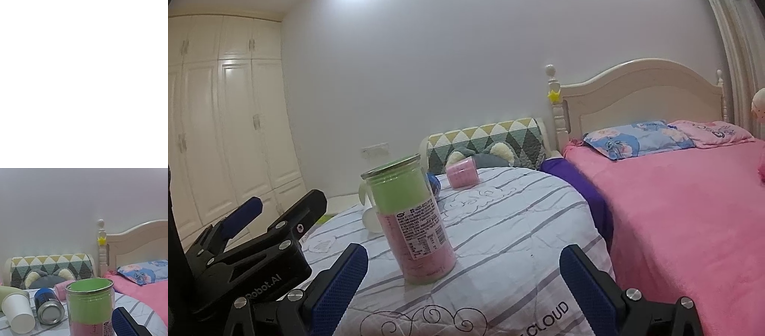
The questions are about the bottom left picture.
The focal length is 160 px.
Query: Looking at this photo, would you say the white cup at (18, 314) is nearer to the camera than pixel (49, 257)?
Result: yes
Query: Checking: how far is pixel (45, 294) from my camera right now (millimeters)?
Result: 378 mm
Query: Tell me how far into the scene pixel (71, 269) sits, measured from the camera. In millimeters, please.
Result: 1261 mm
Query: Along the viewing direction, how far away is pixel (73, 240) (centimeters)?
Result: 144.2 cm
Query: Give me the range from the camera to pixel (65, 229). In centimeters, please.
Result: 142.4 cm
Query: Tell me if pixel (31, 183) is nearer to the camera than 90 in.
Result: yes
